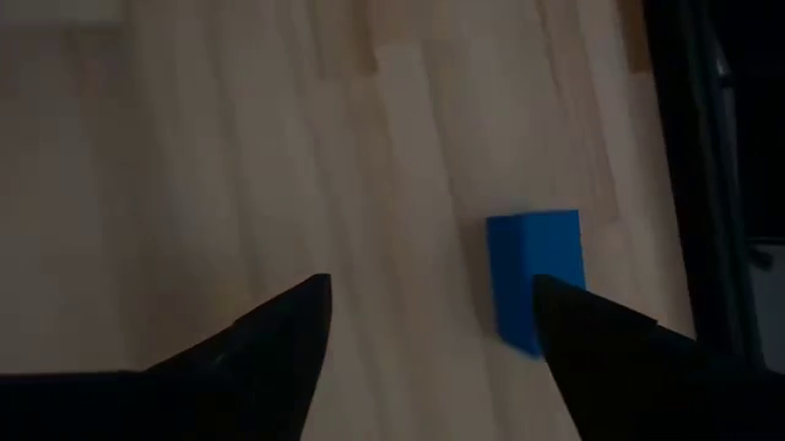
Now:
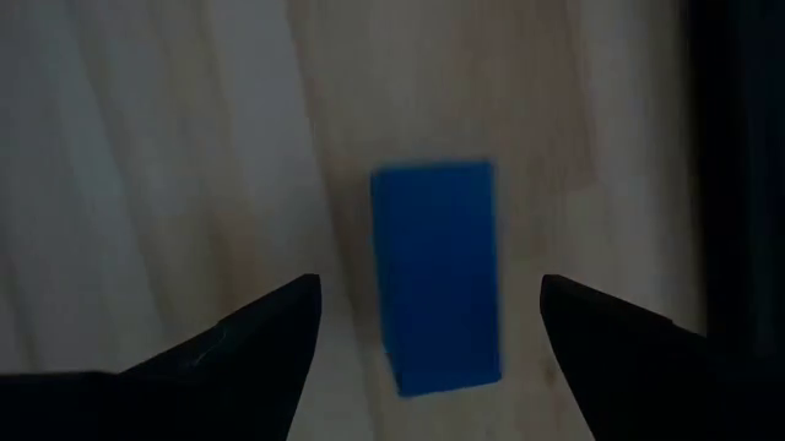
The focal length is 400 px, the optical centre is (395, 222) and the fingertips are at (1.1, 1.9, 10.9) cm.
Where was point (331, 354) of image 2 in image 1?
[458, 341]
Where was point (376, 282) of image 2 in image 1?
[490, 291]
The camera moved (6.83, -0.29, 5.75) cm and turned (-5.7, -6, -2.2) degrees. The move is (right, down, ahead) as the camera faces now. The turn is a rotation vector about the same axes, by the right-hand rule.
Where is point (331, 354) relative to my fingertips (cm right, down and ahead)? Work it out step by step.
Same point in image 1: (458, 341)
Lens distortion: small
With the camera's turn undone = (458, 341) rotated by (5.7, 6, 2.2) degrees = (496, 304)
Parallax in x = 496 − 331 = 165 px
Pixels from centre = 496 − 395 = 101 px
Depth = (focal length × move right − pixels from centre × move ahead) / parallax = (400 × 6.83 − 101 × 5.75) / 165 = (2732 − 580.75) / 165 = 2151.25 / 165 = 13.0 cm
Right of the camera = (x − centre x) × depth / focal length = (331 − 395) × 13.0 / 400 = -2.1 cm
Down from the camera = (y − centre y) × depth / focal length = (354 − 222) × 13.0 / 400 = 4.3 cm
From the fingertips = (right, down, depth) − fingertips = (-2.1, 4.3, 13.0) − (1.1, 1.9, 10.9) = (-3.2, 2.4, 2.1) cm
Between the fingers? no
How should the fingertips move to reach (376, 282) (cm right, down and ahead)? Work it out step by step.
Same point in image 1: (490, 291)
Lens distortion: small
With the camera's turn undone = (490, 291) rotated by (5.7, 6, 2.2) degrees = (532, 256)
Parallax in x = 532 − 376 = 156 px
Pixels from centre = 532 − 395 = 137 px
Depth = (focal length × move right − pixels from centre × move ahead) / parallax = (400 × 6.83 − 137 × 5.75) / 156 = (2732 − 787.75) / 156 = 1944.25 / 156 = 12.5 cm
Right of the camera = (x − centre x) × depth / focal length = (376 − 395) × 12.5 / 400 = -0.6 cm
Down from the camera = (y − centre y) × depth / focal length = (282 − 222) × 12.5 / 400 = 1.9 cm
From the fingertips = (right, down, depth) − fingertips = (-0.6, 1.9, 12.5) − (1.1, 1.9, 10.9) = (-1.7, 0.0, 1.6) cm
Between the fingers? maybe
